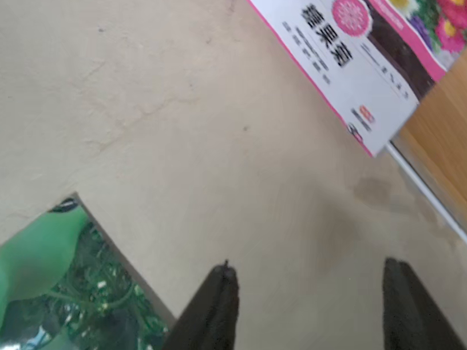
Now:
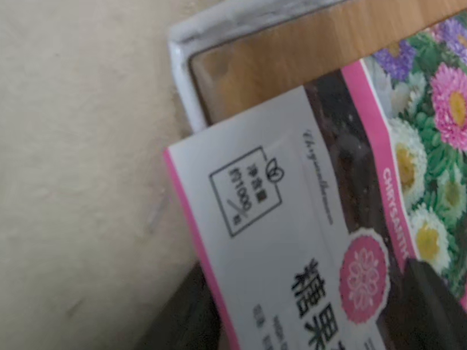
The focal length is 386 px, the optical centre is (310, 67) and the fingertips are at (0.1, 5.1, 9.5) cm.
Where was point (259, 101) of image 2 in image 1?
out of view
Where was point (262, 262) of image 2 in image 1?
[282, 5]
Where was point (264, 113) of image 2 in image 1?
out of view
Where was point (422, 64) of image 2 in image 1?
out of view
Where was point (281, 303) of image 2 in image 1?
[297, 21]
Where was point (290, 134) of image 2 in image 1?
out of view
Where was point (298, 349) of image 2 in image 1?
[315, 42]
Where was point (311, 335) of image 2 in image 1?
[320, 37]
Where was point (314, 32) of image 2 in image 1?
out of view
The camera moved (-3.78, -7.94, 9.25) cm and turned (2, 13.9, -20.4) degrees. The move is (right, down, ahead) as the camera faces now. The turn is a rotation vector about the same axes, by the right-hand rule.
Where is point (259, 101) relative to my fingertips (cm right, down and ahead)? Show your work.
Same point in image 1: out of view, so can't triangulate
Depth ≈ 10.4 cm
Right of the camera = (x − centre x) × depth ÷ focal length = (259 − 310) × 10.4 ÷ 386 = -1.4 cm
Down from the camera = (y − centre y) × depth ÷ focal length = (101 − 67) × 10.4 ÷ 386 = 0.9 cm
Offset = (right, down, depth) − fingertips = (-1.4, 0.9, 10.4) − (0.1, 5.1, 9.5) = (-1.5, -4.2, 0.9) cm
Between the fingers? no
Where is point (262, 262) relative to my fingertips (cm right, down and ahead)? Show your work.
Same point in image 1: (282, 5)
Lens distortion: small
Corrected for the turn = (282, 5) rotated by (-2, -13.9, 20.4) degrees = (209, -7)
Parallax in y = -7 − 262 = -269 px
Pixels from centre = -7 − 67 = -74 px
Depth = (focal length × move down − pixels from centre × move ahead) ÷ parallax = (386 × (-7.94) − (-74) × 9.25) ÷ (-269) = (-3064.84 − (-684.5)) ÷ (-269) = -2380.34 ÷ (-269) = 8.8 cm
Right of the camera ≈ -1.1 cm
Down from the camera ≈ 4.2 cm
Offset = (right, down, depth) − fingertips = (-1.1, 4.2, 8.8) − (0.1, 5.1, 9.5) = (-1.2, -0.9, -0.7) cm
Between the fingers? maybe
